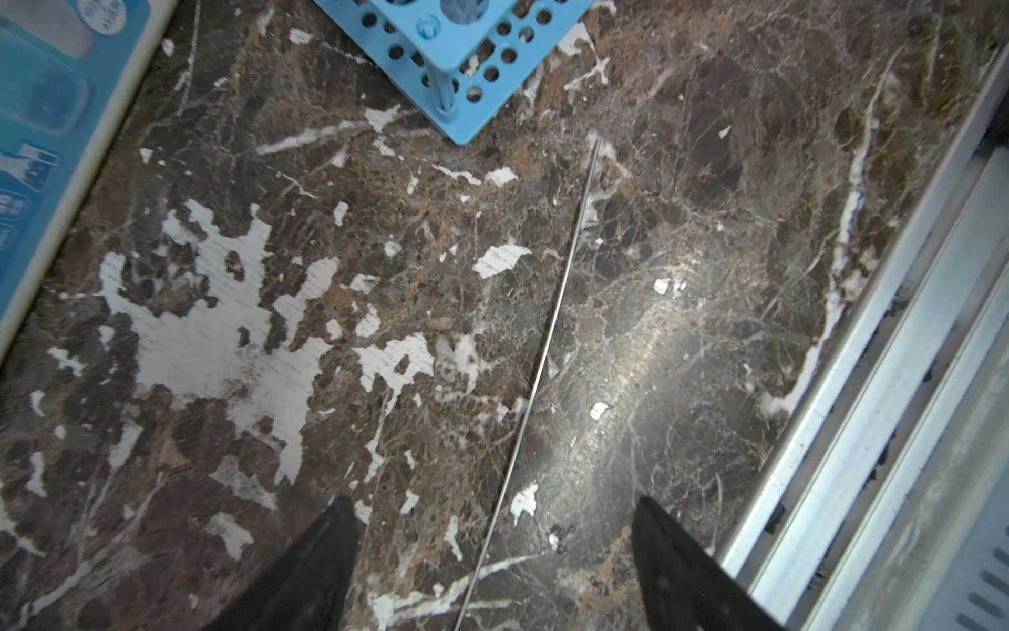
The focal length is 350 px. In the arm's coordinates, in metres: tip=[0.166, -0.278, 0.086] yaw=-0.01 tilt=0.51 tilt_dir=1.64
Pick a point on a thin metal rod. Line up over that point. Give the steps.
Thin metal rod: pixel (551, 327)
Going straight down, the gripper lands at: (495, 434)
Gap right in the image ≈ 0.028 m
Gap up in the image ≈ 0.049 m
Image right, in the arm's axes = (cos(yaw), sin(yaw)) = (cos(-0.01), sin(-0.01)) = (1.000, -0.010)
Image up, in the arm's axes = (-sin(yaw), cos(yaw)) = (0.010, 1.000)
Move = gap right × image right + gap up × image up = 0.028 × (1.000, -0.010) + 0.049 × (0.010, 1.000) = (0.028, 0.049) m
Target = tip + move = (0.166, -0.278) + (0.028, 0.049) = (0.194, -0.229) m
Length of the move = √(0.028² + 0.049²) = 0.056 m
Lined up already (within 0.02 m)? 0.056 ≥ 0.02, so no
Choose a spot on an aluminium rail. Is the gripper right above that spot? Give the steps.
Aluminium rail: pixel (874, 383)
Going straight down, the gripper lands at: (495, 434)
Gap right in the image ≈ 0.180 m
Gap up in the image ≈ 0.024 m
Image right, in the arm's axes = (cos(yaw), sin(yaw)) = (cos(-0.01), sin(-0.01)) = (1.000, -0.010)
Image up, in the arm's axes = (-sin(yaw), cos(yaw)) = (0.010, 1.000)
Move = gap right × image right + gap up × image up = 0.180 × (1.000, -0.010) + 0.024 × (0.010, 1.000) = (0.180, 0.022) m
Target = tip + move = (0.166, -0.278) + (0.180, 0.022) = (0.346, -0.256) m
Length of the move = √(0.180² + 0.022²) = 0.181 m
Lined up (within 0.02 m)? 0.181 ≥ 0.02, so no
